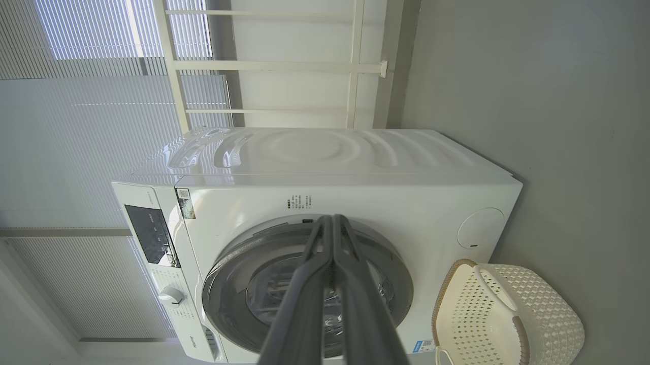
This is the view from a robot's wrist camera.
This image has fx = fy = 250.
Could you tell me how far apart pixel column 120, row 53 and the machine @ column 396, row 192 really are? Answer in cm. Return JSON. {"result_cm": 133.2}
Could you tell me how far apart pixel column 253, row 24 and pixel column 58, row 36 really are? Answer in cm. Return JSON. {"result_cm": 87.1}
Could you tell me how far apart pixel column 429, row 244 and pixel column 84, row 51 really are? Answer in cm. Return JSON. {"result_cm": 155.8}
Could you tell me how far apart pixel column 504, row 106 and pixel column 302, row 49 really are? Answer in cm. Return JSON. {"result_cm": 81.7}
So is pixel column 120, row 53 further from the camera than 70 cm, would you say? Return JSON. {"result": true}
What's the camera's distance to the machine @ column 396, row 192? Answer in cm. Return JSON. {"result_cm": 45.1}
